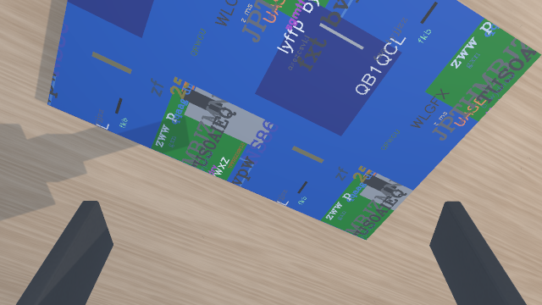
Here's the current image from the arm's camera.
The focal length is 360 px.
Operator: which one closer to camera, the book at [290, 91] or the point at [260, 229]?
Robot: Looks like the book at [290, 91].
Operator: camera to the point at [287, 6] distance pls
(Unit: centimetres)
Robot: About 17.6 cm from the camera.
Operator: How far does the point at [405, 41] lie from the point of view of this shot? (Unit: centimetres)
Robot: About 18.3 cm.
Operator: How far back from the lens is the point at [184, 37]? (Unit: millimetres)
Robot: It's about 186 mm away.
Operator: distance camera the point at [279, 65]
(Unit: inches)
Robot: Depth: 7.6 in.
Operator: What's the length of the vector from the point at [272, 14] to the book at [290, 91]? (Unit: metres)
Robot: Just about 0.041 m.
